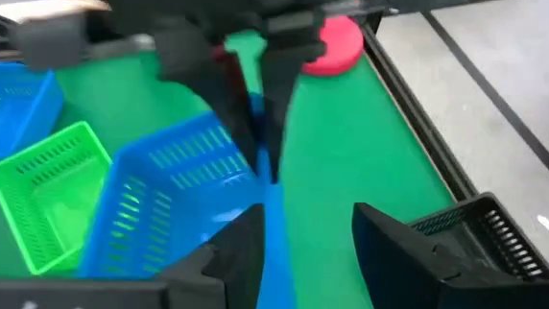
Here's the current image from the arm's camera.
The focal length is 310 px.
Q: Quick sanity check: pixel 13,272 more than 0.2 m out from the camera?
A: yes
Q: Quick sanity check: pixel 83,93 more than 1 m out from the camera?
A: no
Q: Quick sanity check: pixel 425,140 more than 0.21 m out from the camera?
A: yes
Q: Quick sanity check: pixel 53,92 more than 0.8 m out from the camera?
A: no
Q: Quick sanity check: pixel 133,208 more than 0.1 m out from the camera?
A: yes
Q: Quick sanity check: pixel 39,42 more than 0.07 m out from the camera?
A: yes
